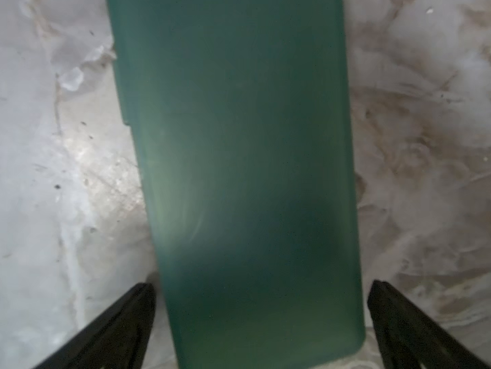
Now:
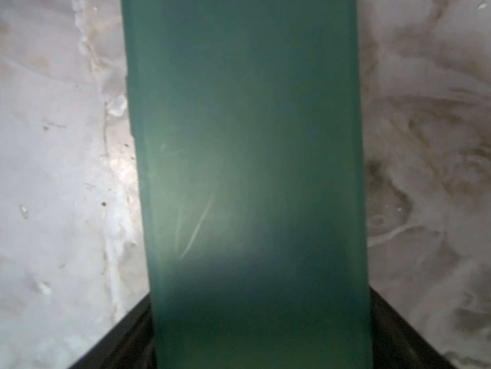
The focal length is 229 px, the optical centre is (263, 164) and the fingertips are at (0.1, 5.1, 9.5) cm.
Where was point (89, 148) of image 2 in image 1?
[38, 125]
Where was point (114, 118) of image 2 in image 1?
[68, 93]
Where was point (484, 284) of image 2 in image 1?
[418, 251]
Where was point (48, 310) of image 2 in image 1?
out of view
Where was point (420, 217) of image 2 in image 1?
[371, 197]
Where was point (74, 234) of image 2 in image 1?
[22, 220]
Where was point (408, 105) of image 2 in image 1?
[366, 96]
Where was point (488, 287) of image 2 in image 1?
[421, 254]
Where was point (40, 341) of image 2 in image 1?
out of view
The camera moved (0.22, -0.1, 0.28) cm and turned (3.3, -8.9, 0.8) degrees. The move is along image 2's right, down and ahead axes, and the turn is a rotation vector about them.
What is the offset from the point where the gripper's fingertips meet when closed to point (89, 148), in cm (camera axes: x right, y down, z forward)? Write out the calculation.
Match in image 1: (38, 125)
Lens distortion: small
Corrected for the turn = (38, 125) rotated by (-3.3, 8.9, -0.8) degrees = (100, 145)
Shift in x = 100 − 89 = 11 px
Pixels from centre = 100 − 263 = -163 px
Depth = (focal length × move right − pixels from centre × move ahead) ÷ shift = (229 × 0.22 − (-163) × 0.28) ÷ 11 = (50.38 − (-45.64)) ÷ 11 = 96.02 ÷ 11 = 8.7 cm
Right of the camera = (x − centre x) × depth ÷ focal length = (89 − 263) × 8.7 ÷ 229 = -6.6 cm
Down from the camera = (y − centre y) × depth ÷ focal length = (148 − 164) × 8.7 ÷ 229 = -0.6 cm
From the fingertips = (right, down, depth) − fingertips = (-6.6, -0.6, 8.7) − (0.1, 5.1, 9.5) = (-6.7, -5.7, -0.8) cm
Between the fingers? no
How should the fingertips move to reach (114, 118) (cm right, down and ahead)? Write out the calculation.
Match in image 1: (68, 93)
Lens distortion: small
Corrected for the turn = (68, 93) rotated by (-3.3, 8.9, -0.8) degrees = (124, 116)
Shift in x = 124 − 114 = 10 px
Pixels from centre = 124 − 263 = -139 px
Depth = (focal length × move right − pixels from centre × move ahead) ÷ shift = (229 × 0.22 − (-139) × 0.28) ÷ 10 = (50.38 − (-38.92)) ÷ 10 = 89.3 ÷ 10 = 8.9 cm
Right of the camera ≈ -5.8 cm
Down from the camera ≈ -1.6 cm
From the fingertips = (right, down, depth) − fingertips = (-5.8, -1.6, 8.9) − (0.1, 5.1, 9.5) = (-5.9, -6.7, -0.6) cm
Between the fingers? no
